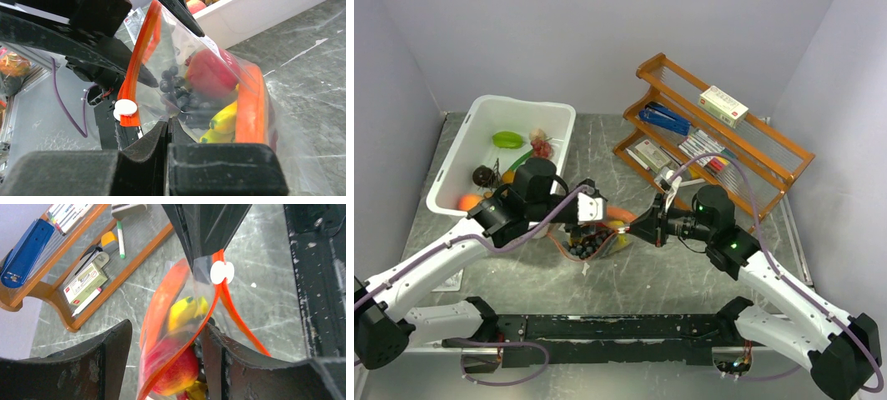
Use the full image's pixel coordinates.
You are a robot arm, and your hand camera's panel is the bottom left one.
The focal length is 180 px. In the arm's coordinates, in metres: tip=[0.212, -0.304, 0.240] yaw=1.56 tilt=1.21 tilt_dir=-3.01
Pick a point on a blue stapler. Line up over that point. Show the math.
Blue stapler: at (24, 253)
Spot straight below the gripper: (211, 343)
Gap right in the image ≈ -0.343 m
Gap up in the image ≈ 0.173 m
Image right, in the arm's axes = (cos(yaw), sin(yaw)) = (cos(1.56), sin(1.56)) = (0.011, 1.000)
Image up, in the arm's axes = (-sin(yaw), cos(yaw)) = (-1.000, 0.011)
Move = gap right × image right + gap up × image up = -0.343 × (0.011, 1.000) + 0.173 × (-1.000, 0.011) = (-0.177, -0.341) m
Target = tip + move = (0.212, -0.304) + (-0.177, -0.341) = (0.035, -0.645) m
Length of the move = √((-0.177)² + (-0.341)²) = 0.384 m
Lined up before moving (within 0.02 m)? 0.384 ≥ 0.02, so no
